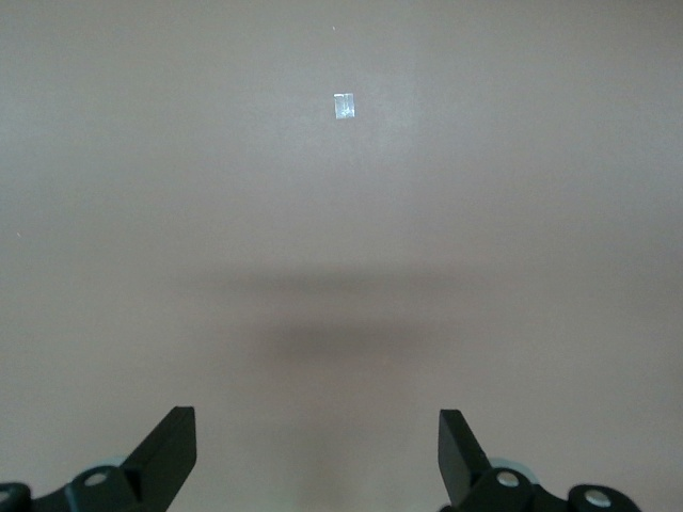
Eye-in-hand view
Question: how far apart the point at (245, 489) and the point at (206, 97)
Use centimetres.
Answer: 56.6 centimetres.

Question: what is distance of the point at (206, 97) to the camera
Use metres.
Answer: 0.519 metres.

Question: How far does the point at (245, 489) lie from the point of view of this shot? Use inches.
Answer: 24.7 inches.

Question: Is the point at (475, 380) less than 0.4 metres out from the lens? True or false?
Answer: False.

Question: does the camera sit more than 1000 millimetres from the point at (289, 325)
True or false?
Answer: False.

